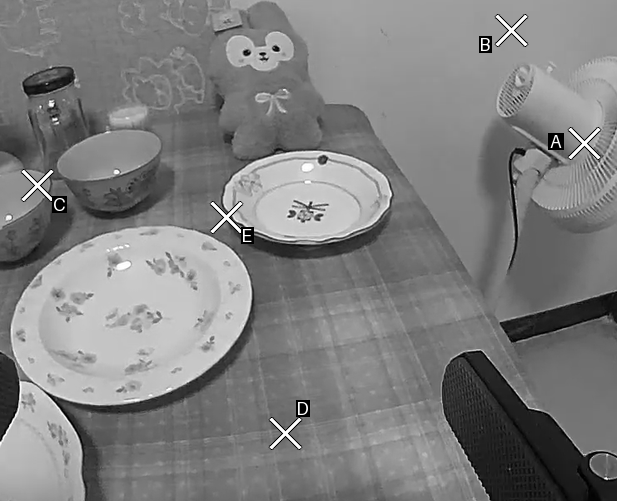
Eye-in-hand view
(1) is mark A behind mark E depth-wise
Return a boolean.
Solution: true
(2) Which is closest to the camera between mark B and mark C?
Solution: mark C
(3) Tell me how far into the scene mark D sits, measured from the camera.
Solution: 34.4 cm
